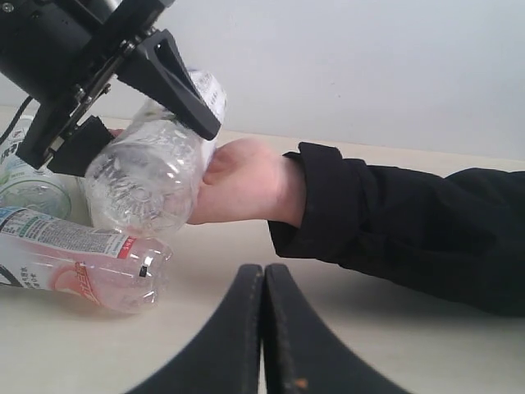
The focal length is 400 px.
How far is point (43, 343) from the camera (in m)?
0.306
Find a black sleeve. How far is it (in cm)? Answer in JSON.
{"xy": [441, 237], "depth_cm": 30.3}
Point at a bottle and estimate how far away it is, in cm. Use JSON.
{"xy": [111, 268], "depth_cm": 28.8}
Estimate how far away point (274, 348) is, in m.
0.084
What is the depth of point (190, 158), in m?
0.248
